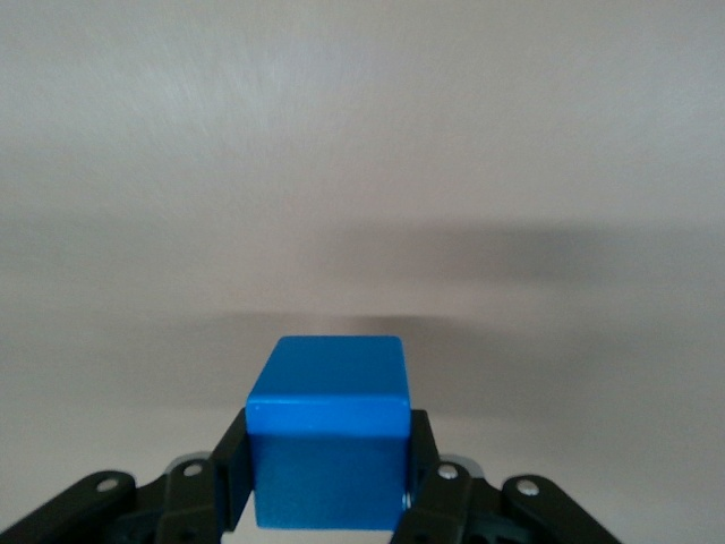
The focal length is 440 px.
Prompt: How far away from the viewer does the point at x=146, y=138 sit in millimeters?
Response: 217

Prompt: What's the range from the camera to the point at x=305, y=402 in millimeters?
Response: 130

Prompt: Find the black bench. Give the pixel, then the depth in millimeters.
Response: no black bench visible

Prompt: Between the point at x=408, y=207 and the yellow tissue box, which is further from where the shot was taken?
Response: not in the image

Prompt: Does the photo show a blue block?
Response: yes

